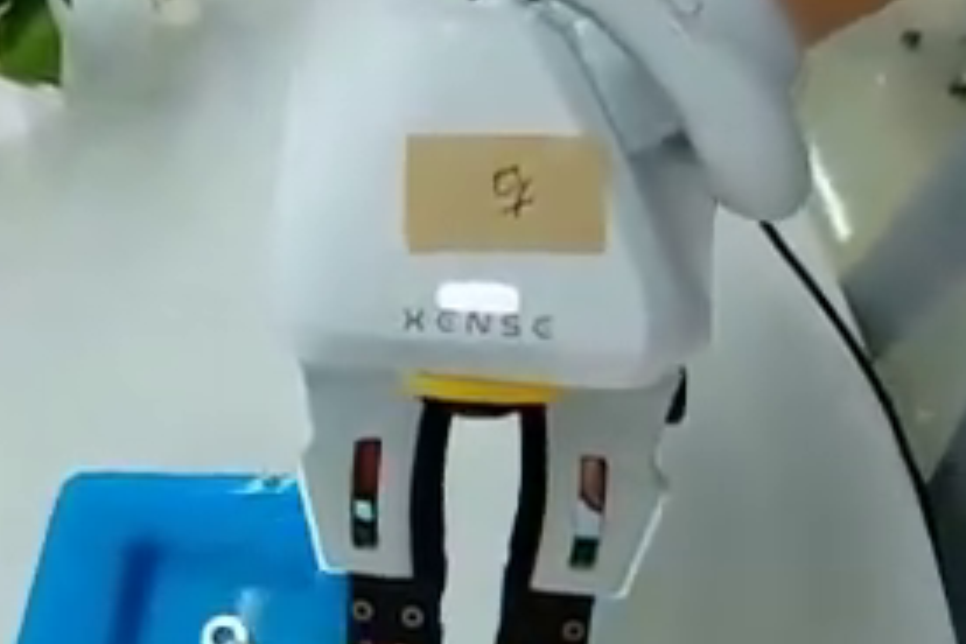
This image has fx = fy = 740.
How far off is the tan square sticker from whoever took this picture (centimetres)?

9.3 centimeters.

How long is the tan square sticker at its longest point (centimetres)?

2.6 centimeters.

